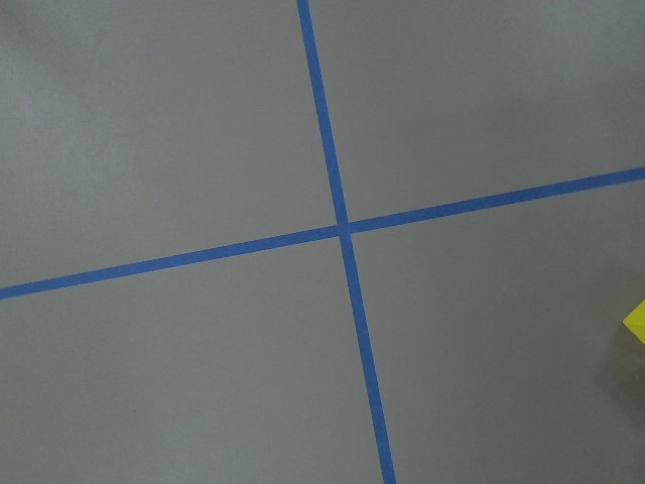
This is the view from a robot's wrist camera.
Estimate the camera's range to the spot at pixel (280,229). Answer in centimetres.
From where the picture was taken, the spot at pixel (280,229) is about 40.2 centimetres away.
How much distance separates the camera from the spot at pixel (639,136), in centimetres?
Along the camera's viewing axis, the spot at pixel (639,136) is 38.0 centimetres out.
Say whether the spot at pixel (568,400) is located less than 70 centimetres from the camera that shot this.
Yes
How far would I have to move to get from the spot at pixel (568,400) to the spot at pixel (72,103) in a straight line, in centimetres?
The straight-line distance between the spot at pixel (568,400) and the spot at pixel (72,103) is 49.9 centimetres.
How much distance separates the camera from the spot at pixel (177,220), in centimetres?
The distance from the camera to the spot at pixel (177,220) is 41.1 centimetres.
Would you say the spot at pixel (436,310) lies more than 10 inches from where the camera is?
Yes
